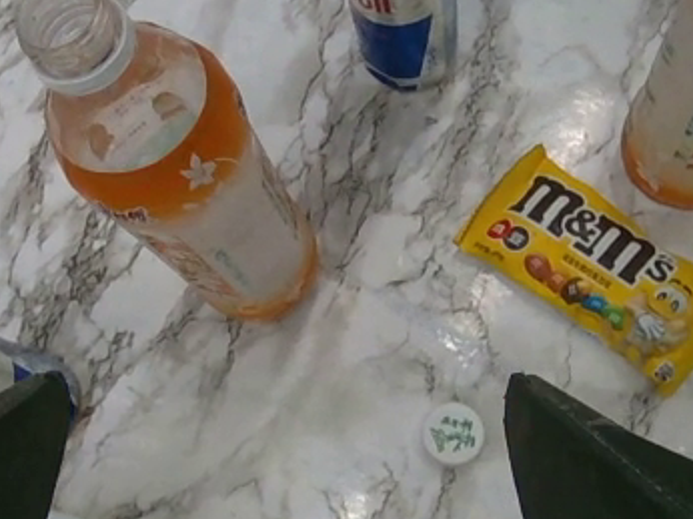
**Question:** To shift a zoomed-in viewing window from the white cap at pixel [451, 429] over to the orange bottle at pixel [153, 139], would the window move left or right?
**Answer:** Left.

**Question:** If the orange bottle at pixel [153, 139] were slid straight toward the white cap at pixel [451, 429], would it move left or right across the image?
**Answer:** Right.

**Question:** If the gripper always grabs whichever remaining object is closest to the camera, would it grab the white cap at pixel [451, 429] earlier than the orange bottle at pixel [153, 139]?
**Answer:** No.

